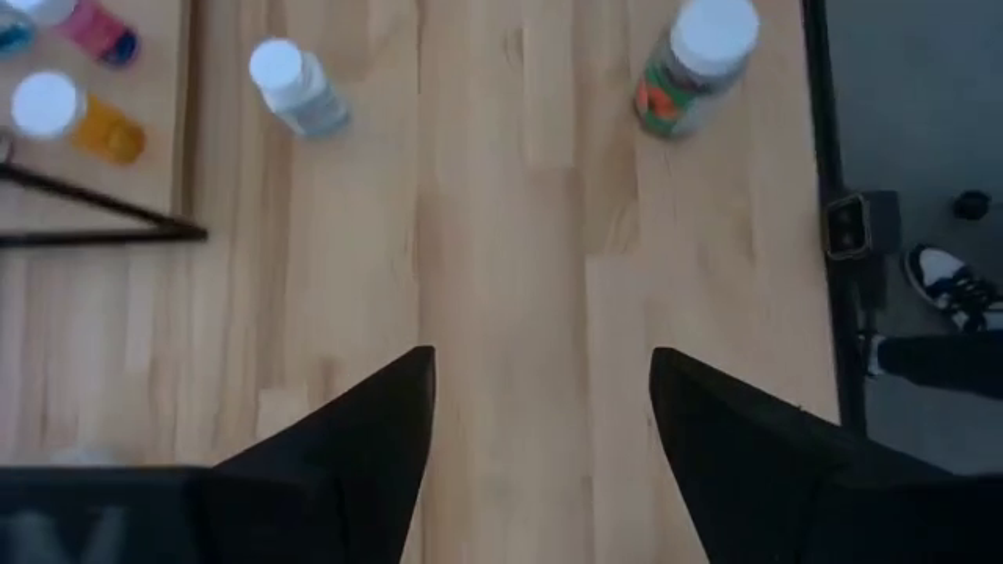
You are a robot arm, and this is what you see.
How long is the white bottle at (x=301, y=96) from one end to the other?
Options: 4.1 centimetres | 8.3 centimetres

8.3 centimetres

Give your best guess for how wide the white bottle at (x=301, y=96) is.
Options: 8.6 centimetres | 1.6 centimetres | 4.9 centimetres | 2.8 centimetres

4.9 centimetres

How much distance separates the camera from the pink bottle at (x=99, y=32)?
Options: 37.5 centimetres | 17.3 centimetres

37.5 centimetres

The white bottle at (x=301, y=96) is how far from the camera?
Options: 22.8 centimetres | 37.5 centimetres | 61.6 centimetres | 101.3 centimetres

37.5 centimetres

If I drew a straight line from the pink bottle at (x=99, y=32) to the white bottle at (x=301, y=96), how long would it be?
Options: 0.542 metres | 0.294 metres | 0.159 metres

0.159 metres

